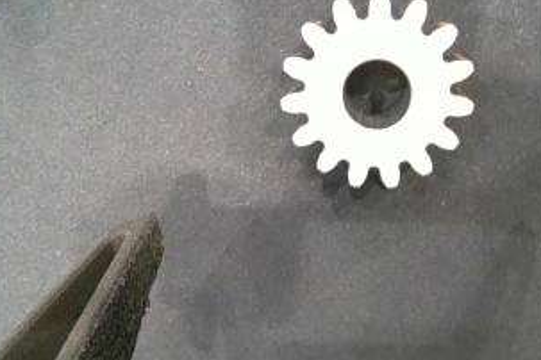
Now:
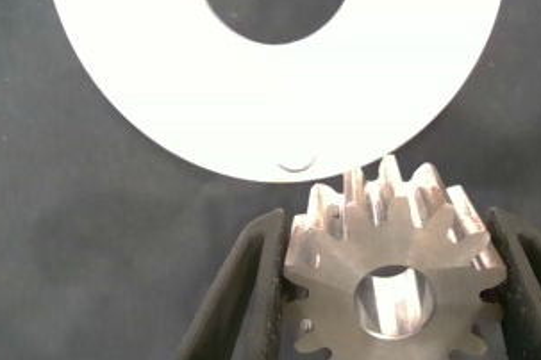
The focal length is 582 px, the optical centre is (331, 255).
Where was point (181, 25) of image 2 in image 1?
out of view
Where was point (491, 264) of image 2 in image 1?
on the gripper
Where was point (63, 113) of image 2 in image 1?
out of view
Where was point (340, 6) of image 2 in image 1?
out of view
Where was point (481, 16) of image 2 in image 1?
out of view
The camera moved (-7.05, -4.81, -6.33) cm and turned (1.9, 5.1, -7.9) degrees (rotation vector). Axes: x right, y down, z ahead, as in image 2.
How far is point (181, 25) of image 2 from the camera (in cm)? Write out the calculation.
Match in image 1: out of view, so can't triangulate
Depth by eye ≈ 18.4 cm
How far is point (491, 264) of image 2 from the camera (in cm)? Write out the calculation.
Match in image 1: it moves with the camera, so can't triangulate
Depth by eye ≈ 10.5 cm
